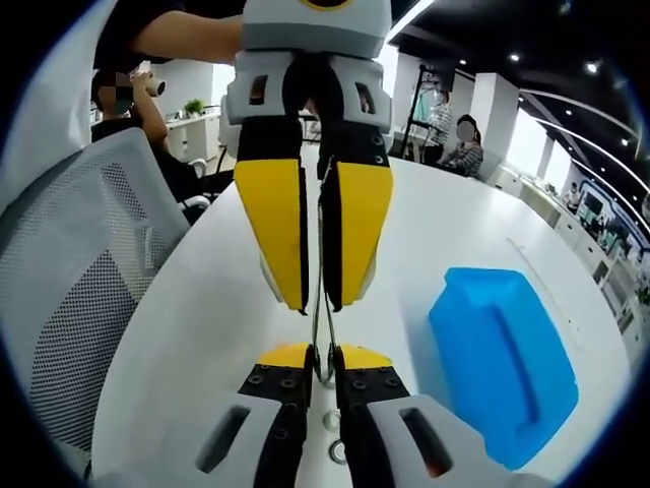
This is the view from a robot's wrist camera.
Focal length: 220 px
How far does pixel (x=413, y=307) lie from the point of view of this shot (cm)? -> ~18.3 centimetres.
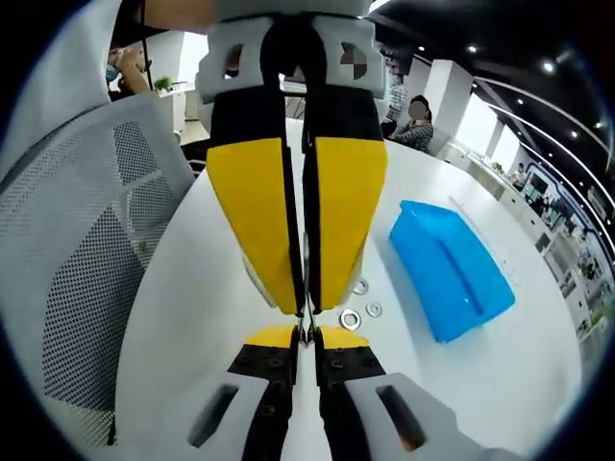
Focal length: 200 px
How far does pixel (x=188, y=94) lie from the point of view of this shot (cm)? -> ~270.7 centimetres.
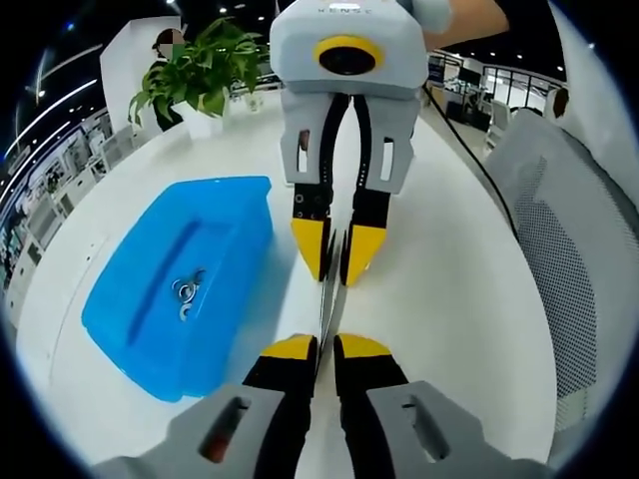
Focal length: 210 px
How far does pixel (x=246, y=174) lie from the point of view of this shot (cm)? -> ~27.6 centimetres.
